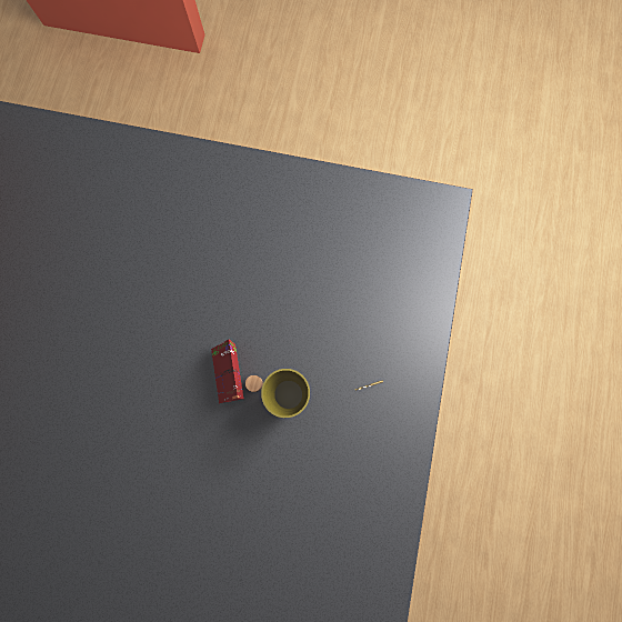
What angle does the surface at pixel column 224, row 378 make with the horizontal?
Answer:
Approx. 58°.
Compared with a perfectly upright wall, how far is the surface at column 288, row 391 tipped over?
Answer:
Approx. 90°.
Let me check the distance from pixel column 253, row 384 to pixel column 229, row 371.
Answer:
Approx. 5.7 cm.
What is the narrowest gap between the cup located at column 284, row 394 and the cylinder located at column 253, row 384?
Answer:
Approx. 1.9 cm.
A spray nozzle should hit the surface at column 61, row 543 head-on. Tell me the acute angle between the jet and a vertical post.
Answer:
Approx. 0°.
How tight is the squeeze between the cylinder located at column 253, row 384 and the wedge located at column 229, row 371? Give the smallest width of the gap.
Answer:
Approx. 1.0 cm.
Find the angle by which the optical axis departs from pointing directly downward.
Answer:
Approx. 11°.
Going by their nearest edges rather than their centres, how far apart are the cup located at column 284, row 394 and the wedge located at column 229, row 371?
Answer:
Approx. 4.5 cm.
